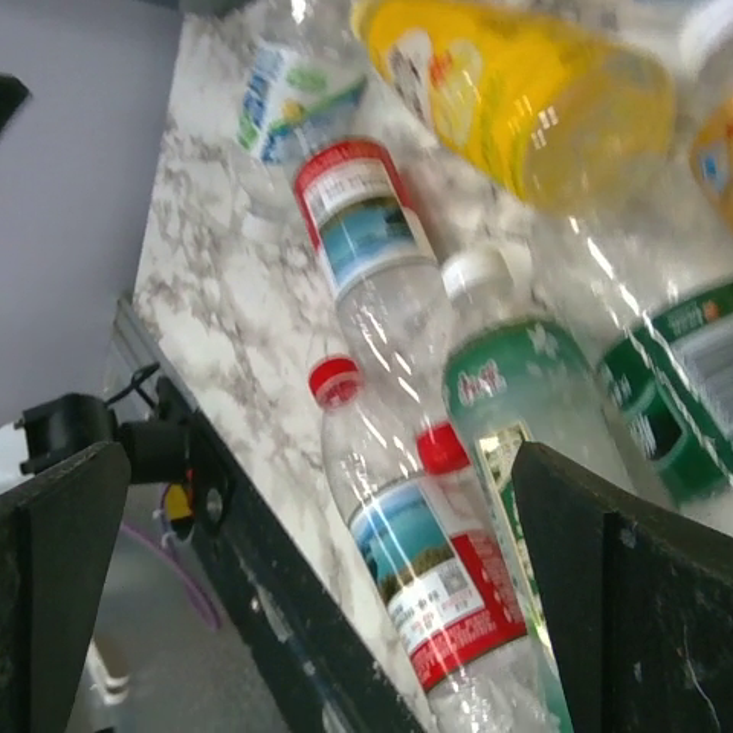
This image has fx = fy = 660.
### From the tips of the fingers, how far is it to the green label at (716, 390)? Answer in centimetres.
Roughly 12.7 centimetres

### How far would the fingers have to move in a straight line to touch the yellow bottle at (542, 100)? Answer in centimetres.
Roughly 16.3 centimetres

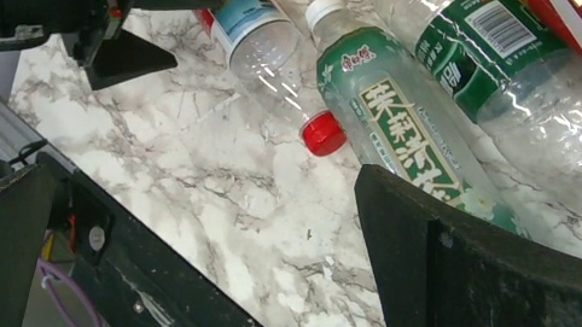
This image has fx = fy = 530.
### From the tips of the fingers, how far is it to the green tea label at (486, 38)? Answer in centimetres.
Roughly 20.7 centimetres

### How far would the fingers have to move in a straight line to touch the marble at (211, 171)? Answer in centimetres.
Roughly 35.6 centimetres

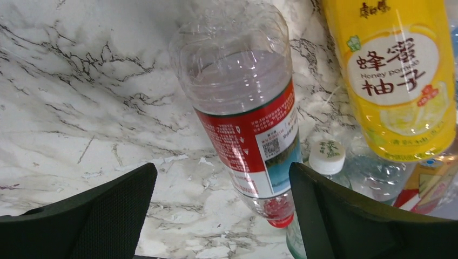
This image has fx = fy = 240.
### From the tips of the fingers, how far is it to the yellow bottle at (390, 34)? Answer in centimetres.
Roughly 11.9 centimetres

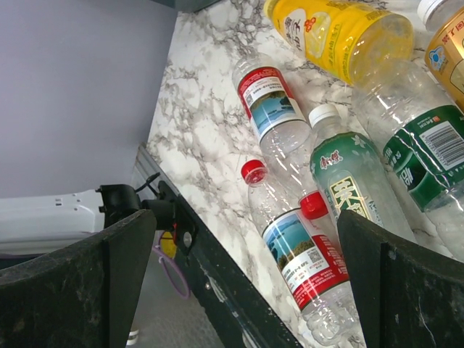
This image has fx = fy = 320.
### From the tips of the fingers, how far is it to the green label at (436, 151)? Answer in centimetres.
Roughly 14.8 centimetres

